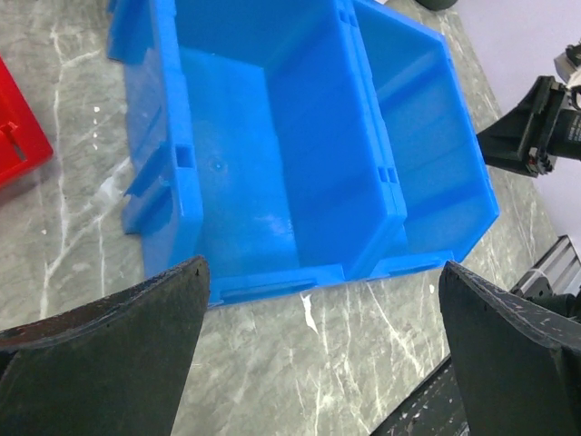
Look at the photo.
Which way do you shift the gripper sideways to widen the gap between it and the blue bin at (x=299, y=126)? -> right
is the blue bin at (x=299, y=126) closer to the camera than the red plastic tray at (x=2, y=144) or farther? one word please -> farther
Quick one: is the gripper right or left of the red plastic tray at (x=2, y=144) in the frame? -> right
